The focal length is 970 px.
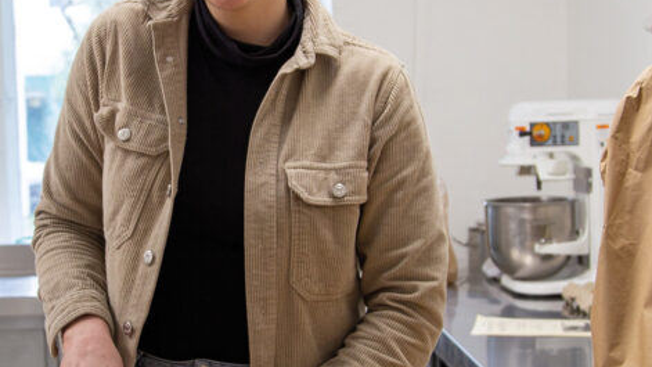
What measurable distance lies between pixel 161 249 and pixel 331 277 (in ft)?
0.71

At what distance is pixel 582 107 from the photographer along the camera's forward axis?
8.29ft

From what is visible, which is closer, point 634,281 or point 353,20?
point 634,281

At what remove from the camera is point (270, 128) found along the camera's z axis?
1.21m

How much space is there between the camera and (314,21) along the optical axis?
127cm

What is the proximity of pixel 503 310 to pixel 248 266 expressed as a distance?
1430mm

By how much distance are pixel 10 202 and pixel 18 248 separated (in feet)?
1.04

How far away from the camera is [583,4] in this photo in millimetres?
3223

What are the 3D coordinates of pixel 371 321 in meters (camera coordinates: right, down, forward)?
(0.05, 0.17, 1.21)

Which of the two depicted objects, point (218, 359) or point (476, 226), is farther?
point (476, 226)

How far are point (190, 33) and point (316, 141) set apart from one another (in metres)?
0.25

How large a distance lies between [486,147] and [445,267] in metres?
2.15

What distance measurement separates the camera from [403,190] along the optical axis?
3.99ft

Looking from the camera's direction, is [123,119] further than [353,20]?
No

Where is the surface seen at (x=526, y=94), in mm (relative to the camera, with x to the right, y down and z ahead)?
(658, -294, 3383)

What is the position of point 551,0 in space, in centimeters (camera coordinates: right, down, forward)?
(73, -60, 337)

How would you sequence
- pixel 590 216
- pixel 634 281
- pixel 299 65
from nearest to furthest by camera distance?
pixel 634 281, pixel 299 65, pixel 590 216

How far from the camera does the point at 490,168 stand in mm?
3335

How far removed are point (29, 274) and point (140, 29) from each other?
2.24m

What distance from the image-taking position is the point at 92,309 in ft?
3.91

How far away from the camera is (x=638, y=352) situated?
2.67ft

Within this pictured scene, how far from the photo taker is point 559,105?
8.37 feet

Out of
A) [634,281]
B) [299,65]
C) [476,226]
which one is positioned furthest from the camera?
[476,226]
